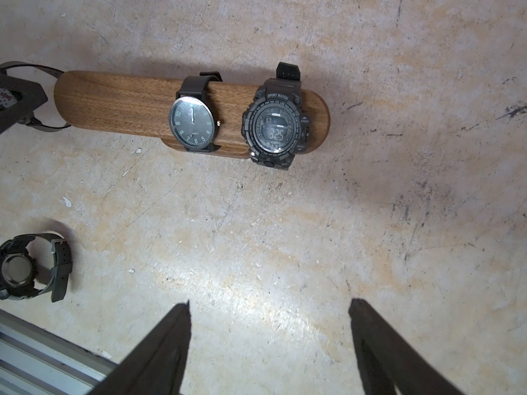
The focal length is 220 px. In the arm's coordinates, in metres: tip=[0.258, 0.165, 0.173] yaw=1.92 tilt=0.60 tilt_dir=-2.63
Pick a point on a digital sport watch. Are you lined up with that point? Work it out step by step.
Digital sport watch: at (274, 129)
Where the gripper would land if lowered straight down: (285, 260)
Error right in the picture: about -0.003 m
Error up in the picture: about 0.105 m
Picture right, in the arm's axes = (cos(yaw), sin(yaw)) = (cos(1.92), sin(1.92)) = (-0.342, 0.940)
Picture up, in the arm's axes = (-sin(yaw), cos(yaw)) = (-0.940, -0.342)
Move = error right * picture right + error up * picture up = -0.003 * (-0.342, 0.940) + 0.105 * (-0.940, -0.342) = (-0.098, -0.039) m
Goal = tip + move = (0.258, 0.165) + (-0.098, -0.039) = (0.160, 0.126) m
Distance to move = sqrt((-0.098)^2 + (-0.039)^2) = 0.105 m
Lined up (within 0.02 m)? 0.105 >= 0.02, so no
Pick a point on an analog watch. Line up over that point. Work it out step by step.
Analog watch: at (192, 124)
Where the gripper would land if lowered straight down: (285, 260)
Error right in the picture: about -0.073 m
Error up in the picture: about 0.115 m
Picture right, in the arm's axes = (cos(yaw), sin(yaw)) = (cos(1.92), sin(1.92)) = (-0.342, 0.940)
Picture up, in the arm's axes = (-sin(yaw), cos(yaw)) = (-0.940, -0.342)
Move = error right * picture right + error up * picture up = -0.073 * (-0.342, 0.940) + 0.115 * (-0.940, -0.342) = (-0.083, -0.108) m
Goal = tip + move = (0.258, 0.165) + (-0.083, -0.108) = (0.175, 0.057) m
Distance to move = sqrt((-0.083)^2 + (-0.108)^2) = 0.136 m
Lined up already (within 0.02 m)? 0.136 >= 0.02, so no
